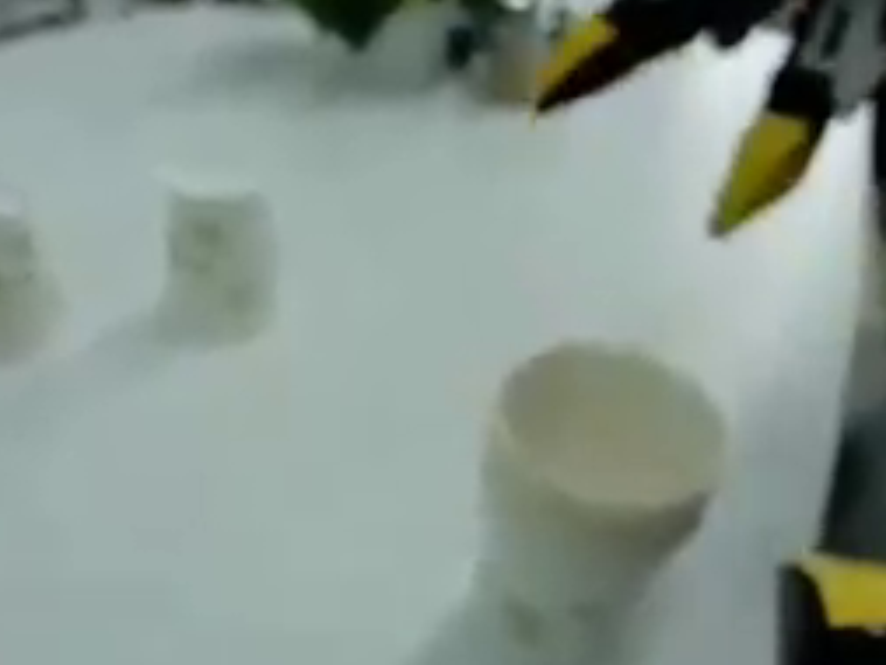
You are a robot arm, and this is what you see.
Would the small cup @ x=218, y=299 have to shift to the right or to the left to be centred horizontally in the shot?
right
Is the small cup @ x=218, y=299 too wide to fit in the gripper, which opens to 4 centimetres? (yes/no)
yes
